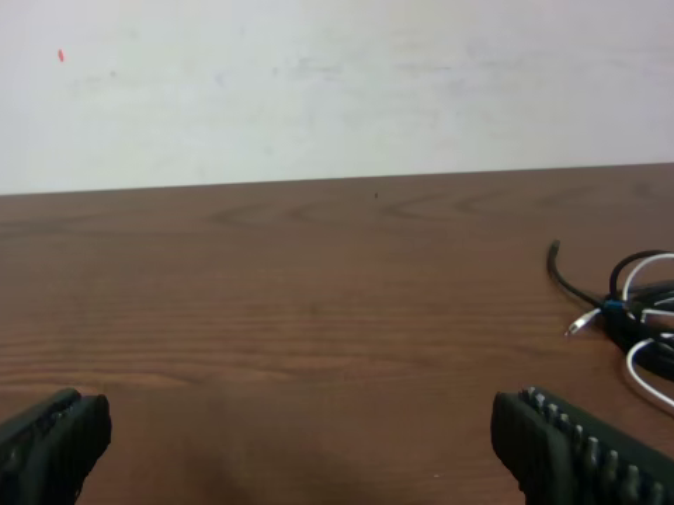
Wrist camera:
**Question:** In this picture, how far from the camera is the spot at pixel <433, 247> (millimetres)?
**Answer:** 471 millimetres.

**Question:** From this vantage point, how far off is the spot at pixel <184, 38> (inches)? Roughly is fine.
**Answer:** Approximately 20 inches.

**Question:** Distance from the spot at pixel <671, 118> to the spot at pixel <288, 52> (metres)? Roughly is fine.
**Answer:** 0.54 metres

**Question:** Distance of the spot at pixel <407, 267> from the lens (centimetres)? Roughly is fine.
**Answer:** 44 centimetres from the camera.

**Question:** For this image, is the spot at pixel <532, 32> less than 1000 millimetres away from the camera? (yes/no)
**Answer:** Yes

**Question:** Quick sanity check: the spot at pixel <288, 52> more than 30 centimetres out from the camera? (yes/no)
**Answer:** Yes

